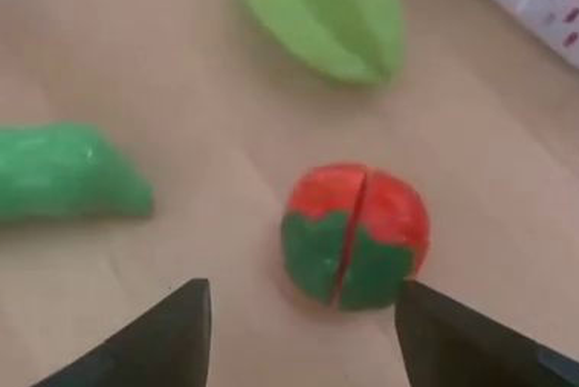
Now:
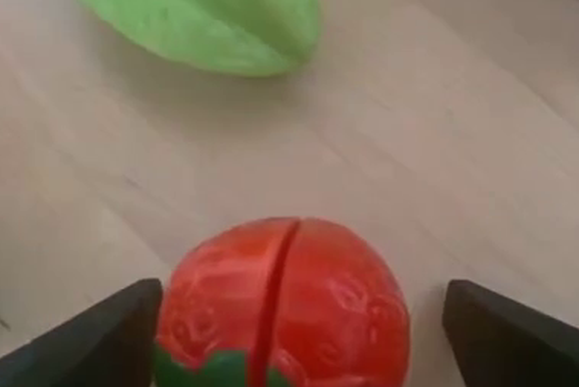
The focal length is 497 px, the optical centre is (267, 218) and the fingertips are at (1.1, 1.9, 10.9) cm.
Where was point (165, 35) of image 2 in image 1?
[309, 48]
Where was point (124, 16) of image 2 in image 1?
[286, 32]
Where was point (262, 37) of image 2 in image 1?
[364, 60]
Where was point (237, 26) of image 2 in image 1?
[350, 50]
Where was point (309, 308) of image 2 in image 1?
[382, 204]
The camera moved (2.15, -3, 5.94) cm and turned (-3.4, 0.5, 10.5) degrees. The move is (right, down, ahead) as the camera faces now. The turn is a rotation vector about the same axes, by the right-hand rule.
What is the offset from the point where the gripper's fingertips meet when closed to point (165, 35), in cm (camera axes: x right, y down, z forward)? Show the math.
Same point in image 1: (309, 48)
Lens distortion: small
With the camera's turn undone = (309, 48) rotated by (3.4, -0.5, -10.5) degrees = (270, 10)
Shift in x = 270 - 165 = 105 px
Pixels from centre = 270 - 267 = 3 px
Depth = (focal length * move right - pixels from centre * move ahead) / shift = (497 * 2.15 - 3 * 5.94) / 105 = (1068.55 - 17.82) / 105 = 1050.73 / 105 = 10.0 cm
Right of the camera = (x - centre x) * depth / focal length = (165 - 267) * 10.0 / 497 = -2.1 cm
Down from the camera = (y - centre y) * depth / focal length = (35 - 218) * 10.0 / 497 = -3.7 cm
From the fingertips = (right, down, depth) - fingertips = (-2.1, -3.7, 10.0) - (1.1, 1.9, 10.9) = (-3.2, -5.6, -0.9) cm
Between the fingers? no
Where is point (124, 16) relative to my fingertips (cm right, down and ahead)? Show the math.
Same point in image 1: (286, 32)
Lens distortion: small
With the camera's turn undone = (286, 32) rotated by (3.4, -0.5, -10.5) degrees = (244, -2)
Shift in x = 244 - 124 = 120 px
Pixels from centre = 244 - 267 = -23 px
Depth = (focal length * move right - pixels from centre * move ahead) / shift = (497 * 2.15 - (-23) * 5.94) / 120 = (1068.55 - (-136.62)) / 120 = 1205.17 / 120 = 10.0 cm
Right of the camera = (x - centre x) * depth / focal length = (124 - 267) * 10.0 / 497 = -2.9 cm
Down from the camera = (y - centre y) * depth / focal length = (16 - 218) * 10.0 / 497 = -4.1 cm
From the fingertips = (right, down, depth) - fingertips = (-2.9, -4.1, 10.0) - (1.1, 1.9, 10.9) = (-4.0, -6.0, -0.9) cm
Between the fingers? no
